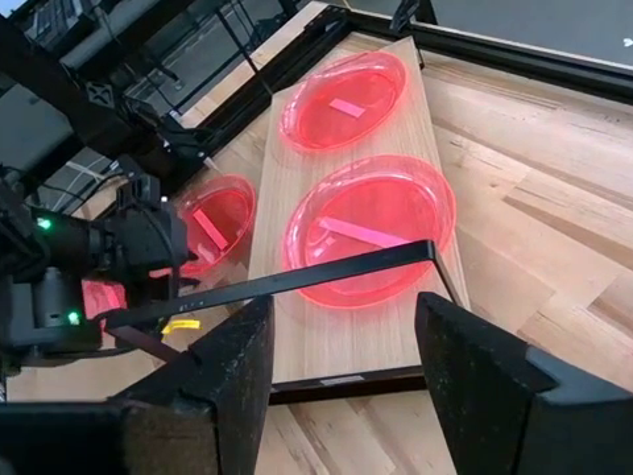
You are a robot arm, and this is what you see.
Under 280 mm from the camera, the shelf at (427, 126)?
no
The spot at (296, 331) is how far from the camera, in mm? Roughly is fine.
358
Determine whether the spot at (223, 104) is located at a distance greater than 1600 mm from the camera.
no
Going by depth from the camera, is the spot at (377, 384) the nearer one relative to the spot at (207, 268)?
yes
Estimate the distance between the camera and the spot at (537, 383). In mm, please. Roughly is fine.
63
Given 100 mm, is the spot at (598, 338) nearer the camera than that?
no
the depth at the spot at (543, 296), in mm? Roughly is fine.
332
